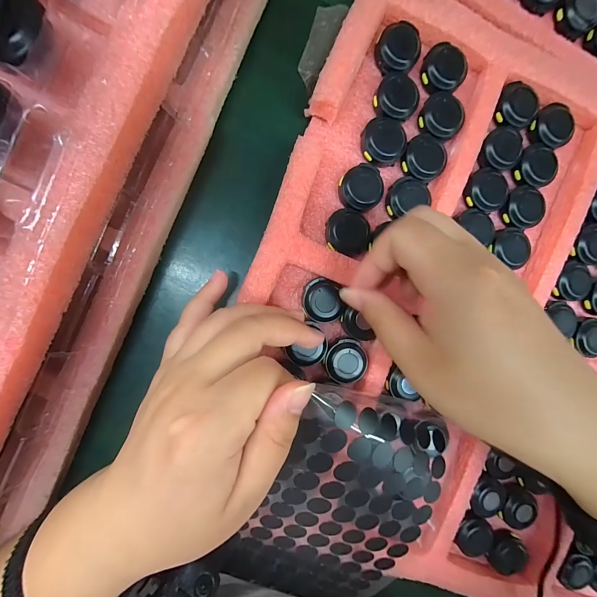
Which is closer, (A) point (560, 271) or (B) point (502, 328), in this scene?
(B) point (502, 328)

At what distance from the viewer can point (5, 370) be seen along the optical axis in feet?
0.42

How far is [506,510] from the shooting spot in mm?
226

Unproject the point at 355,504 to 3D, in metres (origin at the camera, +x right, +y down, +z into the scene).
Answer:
(0.032, 0.116, 0.165)

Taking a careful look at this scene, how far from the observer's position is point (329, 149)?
0.20 meters

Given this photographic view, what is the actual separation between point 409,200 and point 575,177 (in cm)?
13.4

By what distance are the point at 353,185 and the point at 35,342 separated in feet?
0.64

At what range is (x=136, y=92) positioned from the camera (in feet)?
0.43

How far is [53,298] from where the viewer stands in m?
0.14

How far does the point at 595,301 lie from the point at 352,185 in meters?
0.21

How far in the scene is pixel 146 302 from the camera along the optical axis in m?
0.20

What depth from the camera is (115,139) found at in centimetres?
13.0

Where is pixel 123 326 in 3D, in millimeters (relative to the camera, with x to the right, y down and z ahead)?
(-111, 18, 186)

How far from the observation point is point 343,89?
0.19 metres

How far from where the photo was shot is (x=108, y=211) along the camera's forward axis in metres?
0.15

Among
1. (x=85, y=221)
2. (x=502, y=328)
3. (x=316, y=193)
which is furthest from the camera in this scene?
(x=316, y=193)

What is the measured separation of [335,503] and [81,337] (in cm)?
17.9

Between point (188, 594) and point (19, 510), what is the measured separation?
114 mm

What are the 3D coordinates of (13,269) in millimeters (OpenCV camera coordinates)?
(-122, -12, 126)

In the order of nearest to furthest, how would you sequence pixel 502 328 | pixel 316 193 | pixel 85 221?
pixel 502 328, pixel 85 221, pixel 316 193

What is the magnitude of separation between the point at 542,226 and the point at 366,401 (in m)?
0.19

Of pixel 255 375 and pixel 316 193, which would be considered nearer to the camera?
pixel 255 375
